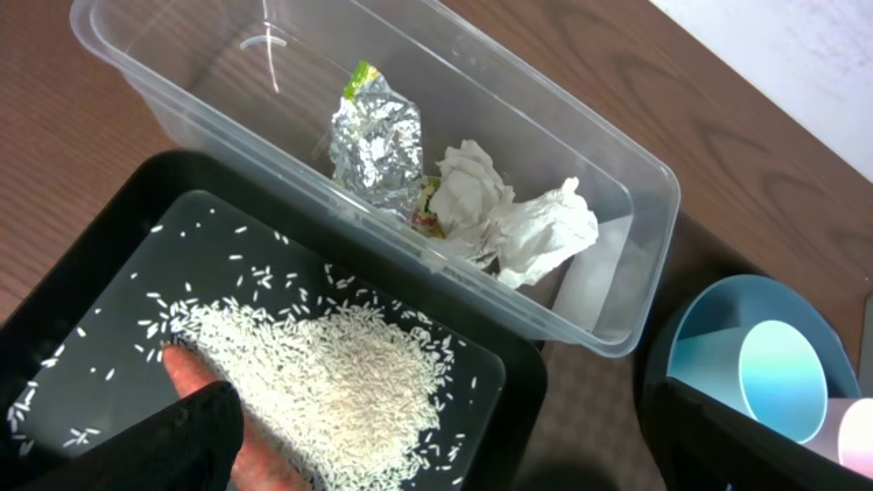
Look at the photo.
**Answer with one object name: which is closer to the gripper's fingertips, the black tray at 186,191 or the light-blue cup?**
black tray

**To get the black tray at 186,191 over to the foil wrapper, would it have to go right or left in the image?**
right

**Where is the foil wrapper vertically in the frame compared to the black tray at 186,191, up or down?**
up

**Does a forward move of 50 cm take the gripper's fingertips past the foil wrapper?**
yes

